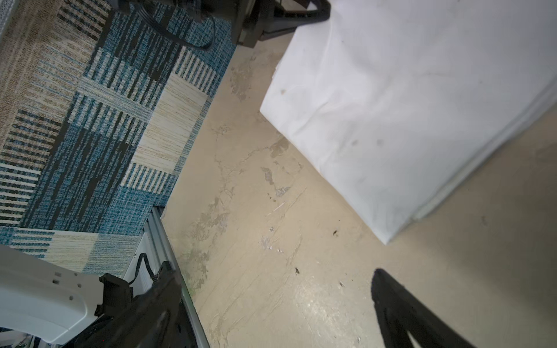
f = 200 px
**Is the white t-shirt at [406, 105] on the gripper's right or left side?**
right

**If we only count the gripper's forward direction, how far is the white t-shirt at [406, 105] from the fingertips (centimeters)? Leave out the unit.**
13.0

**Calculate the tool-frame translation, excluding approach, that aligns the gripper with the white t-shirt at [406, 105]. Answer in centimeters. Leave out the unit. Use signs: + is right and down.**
12.8, -5.7

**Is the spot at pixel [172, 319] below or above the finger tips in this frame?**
below

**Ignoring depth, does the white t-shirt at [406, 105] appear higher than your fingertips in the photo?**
yes

